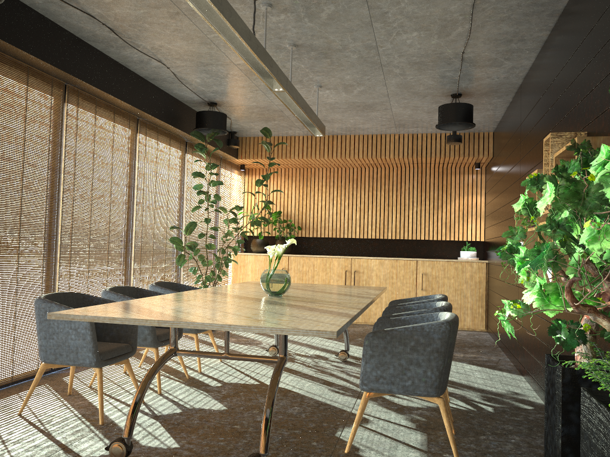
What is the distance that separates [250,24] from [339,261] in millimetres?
5830

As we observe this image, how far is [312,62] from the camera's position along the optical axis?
6.00m

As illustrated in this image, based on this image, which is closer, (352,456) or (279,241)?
(352,456)

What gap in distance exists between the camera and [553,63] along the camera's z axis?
483cm

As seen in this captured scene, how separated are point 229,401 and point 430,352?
2.06m

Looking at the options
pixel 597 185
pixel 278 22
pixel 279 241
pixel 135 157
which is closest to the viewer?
pixel 597 185

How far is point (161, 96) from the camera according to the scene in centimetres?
717

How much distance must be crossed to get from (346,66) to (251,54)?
7.22 feet

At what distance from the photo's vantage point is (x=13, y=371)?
5.11 m

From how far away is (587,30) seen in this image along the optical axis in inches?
150

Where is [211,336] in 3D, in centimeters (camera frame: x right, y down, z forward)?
(-111, 128, 626)

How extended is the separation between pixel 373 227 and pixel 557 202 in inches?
347

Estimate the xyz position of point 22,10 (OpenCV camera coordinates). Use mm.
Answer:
(-2512, -1941, 4696)

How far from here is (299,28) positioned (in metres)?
5.09

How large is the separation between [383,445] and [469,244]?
726 cm

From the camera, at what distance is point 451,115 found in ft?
22.4

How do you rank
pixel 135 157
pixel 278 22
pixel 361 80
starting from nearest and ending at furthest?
pixel 278 22 → pixel 361 80 → pixel 135 157

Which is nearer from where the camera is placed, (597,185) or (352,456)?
(597,185)

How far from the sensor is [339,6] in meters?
4.61

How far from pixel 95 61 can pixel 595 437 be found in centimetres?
571

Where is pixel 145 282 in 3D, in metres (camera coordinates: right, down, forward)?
(-2.21, 0.76, 7.34)

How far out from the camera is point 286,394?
4.97 meters

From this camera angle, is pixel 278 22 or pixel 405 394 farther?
pixel 278 22
